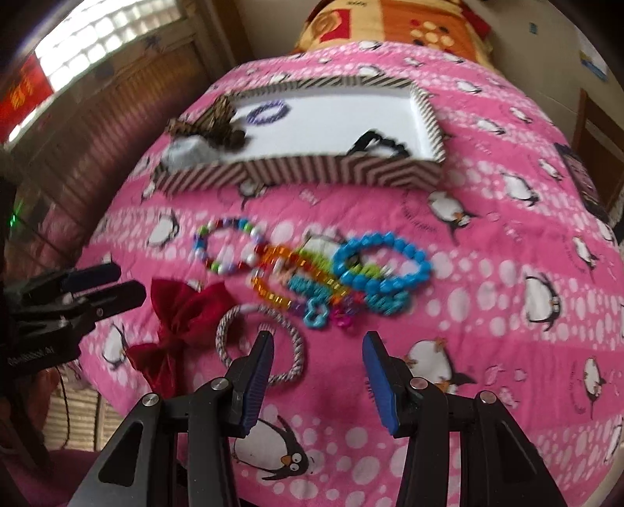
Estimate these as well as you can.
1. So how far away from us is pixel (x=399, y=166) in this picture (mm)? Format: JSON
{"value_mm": 173}
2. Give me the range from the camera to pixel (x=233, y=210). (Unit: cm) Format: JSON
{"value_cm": 22.2}
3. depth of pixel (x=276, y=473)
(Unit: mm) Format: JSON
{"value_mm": 117}
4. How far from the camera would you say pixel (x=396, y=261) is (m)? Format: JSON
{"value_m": 0.171}
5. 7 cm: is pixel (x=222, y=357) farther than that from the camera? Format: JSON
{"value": true}
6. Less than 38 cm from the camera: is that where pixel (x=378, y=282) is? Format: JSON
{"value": true}
